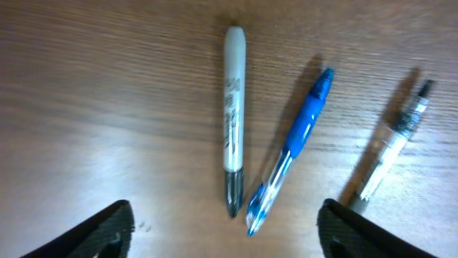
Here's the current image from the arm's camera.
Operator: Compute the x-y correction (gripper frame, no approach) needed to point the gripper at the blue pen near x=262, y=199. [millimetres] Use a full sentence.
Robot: To line the gripper up with the blue pen near x=262, y=199 in its own frame, it should move 25 millimetres right and 50 millimetres down.
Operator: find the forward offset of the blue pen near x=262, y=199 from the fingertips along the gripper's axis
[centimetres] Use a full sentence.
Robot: To be level with the blue pen near x=262, y=199, the gripper must still advance 6.2 centimetres.
